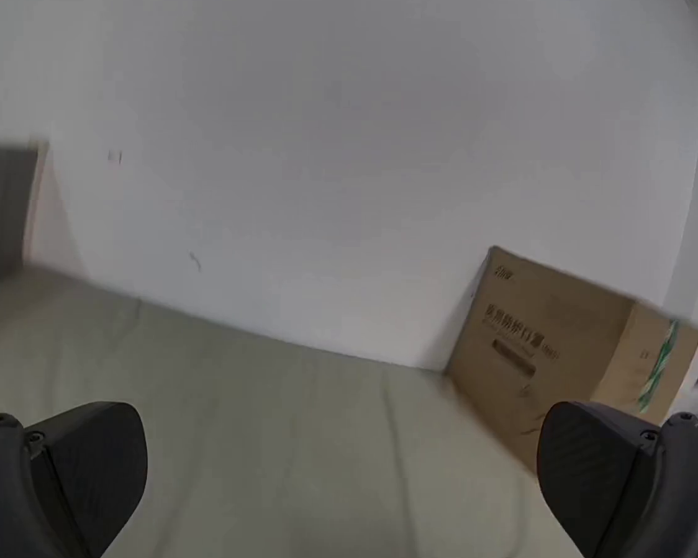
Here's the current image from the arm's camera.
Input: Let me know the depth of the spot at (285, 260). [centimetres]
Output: Looks like 103.7 centimetres.
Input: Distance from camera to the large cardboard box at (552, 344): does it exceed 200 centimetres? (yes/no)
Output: No.
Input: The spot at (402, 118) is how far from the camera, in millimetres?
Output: That's 984 millimetres.
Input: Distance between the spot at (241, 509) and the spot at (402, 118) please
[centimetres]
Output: 103.9 centimetres or so.
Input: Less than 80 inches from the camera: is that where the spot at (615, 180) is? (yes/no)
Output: Yes.
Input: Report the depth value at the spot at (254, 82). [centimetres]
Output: About 88.9 centimetres from the camera.
